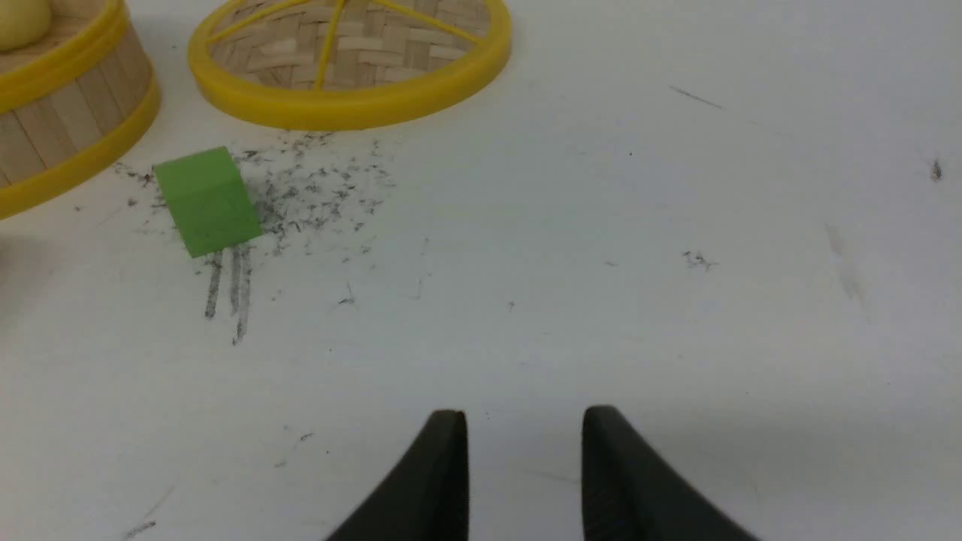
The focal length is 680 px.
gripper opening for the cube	3.1 cm
